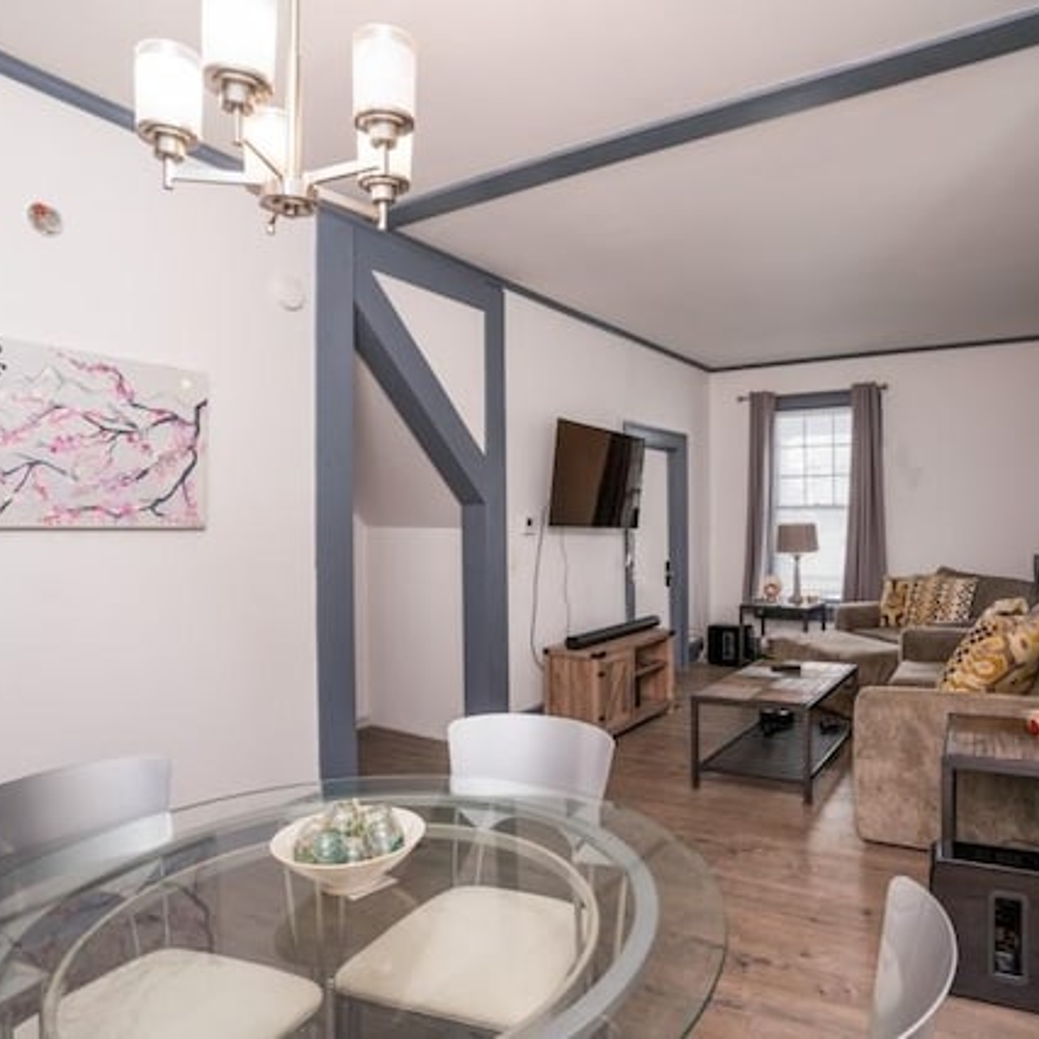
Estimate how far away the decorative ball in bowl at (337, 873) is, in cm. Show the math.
Edge pixels: (268, 849), (426, 833)
Real size: about 29.0 cm
Size in the image = sqrt((426 - 268)^2 + (849 - 833)^2) = 159 px
Focal length: about 770 px
Distance = focal length * real size / size in the image = 770 * 29.0 / 159 = 140.4 cm
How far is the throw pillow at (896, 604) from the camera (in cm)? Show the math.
Edge pixels: (905, 575), (890, 628)
Real size: about 40.7 cm
Size in the image = sqrt((905 - 890)^2 + (628 - 575)^2) = 55 px
Distance = focal length * real size / size in the image = 770 * 40.7 / 55 = 569.8 cm
